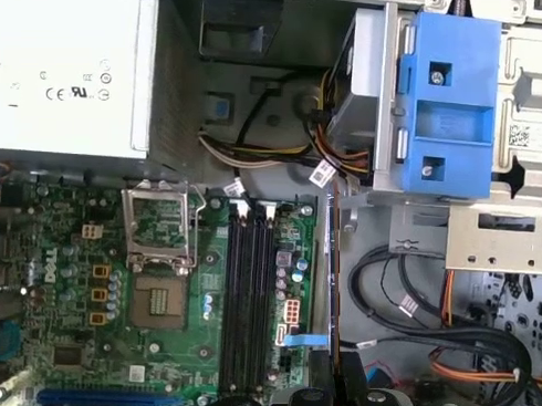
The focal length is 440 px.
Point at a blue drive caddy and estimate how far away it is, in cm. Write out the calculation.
Pixel: (454, 92)
Opposite edges: (440, 194), (451, 15)
Size in pixels = √((451 - 440)² + (194 - 15)²) = 179 px
Physical size ≈ 8.2 cm
Depth = focal length · physical size / size in pixels = 440 · 8.2 / 179 = 20.2 cm
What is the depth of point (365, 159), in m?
0.33
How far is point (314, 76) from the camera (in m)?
0.36
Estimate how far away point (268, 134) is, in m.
0.36
